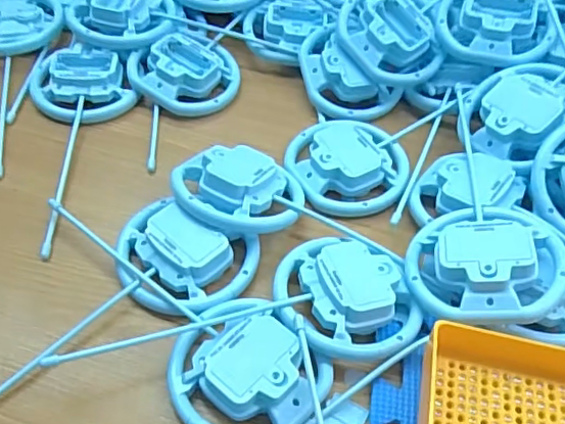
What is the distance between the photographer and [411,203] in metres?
0.47

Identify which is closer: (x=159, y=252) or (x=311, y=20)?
(x=159, y=252)

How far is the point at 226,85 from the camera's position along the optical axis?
0.57m

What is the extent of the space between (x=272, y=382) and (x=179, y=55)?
13.73 inches

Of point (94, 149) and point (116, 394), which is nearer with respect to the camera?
point (116, 394)

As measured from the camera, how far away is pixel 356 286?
378 millimetres

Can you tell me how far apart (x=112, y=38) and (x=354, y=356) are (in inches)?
15.62

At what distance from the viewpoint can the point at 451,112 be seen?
533 millimetres

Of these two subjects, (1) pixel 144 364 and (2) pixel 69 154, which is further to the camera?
(2) pixel 69 154

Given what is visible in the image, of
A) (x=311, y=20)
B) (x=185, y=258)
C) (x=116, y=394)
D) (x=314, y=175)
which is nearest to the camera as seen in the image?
(x=116, y=394)

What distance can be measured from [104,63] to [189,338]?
31.4cm

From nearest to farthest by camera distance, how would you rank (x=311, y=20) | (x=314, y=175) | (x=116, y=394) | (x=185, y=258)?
1. (x=116, y=394)
2. (x=185, y=258)
3. (x=314, y=175)
4. (x=311, y=20)

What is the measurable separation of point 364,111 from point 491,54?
0.401 feet

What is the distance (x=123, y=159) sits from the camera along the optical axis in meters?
0.52

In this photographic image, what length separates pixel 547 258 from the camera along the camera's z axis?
38.8cm

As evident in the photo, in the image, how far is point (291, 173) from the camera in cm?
48.3

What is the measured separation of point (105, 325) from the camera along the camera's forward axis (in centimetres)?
39.9

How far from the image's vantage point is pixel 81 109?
0.53 meters

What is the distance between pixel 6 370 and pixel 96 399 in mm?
69

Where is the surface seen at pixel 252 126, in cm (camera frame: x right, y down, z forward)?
(-2.9, -8.1, 55.7)

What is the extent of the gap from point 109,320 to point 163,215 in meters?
0.09

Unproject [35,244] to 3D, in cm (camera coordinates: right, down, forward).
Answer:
(-19.1, 2.6, 43.4)

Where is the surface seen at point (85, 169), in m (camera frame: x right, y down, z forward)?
(-0.174, -0.036, 0.502)
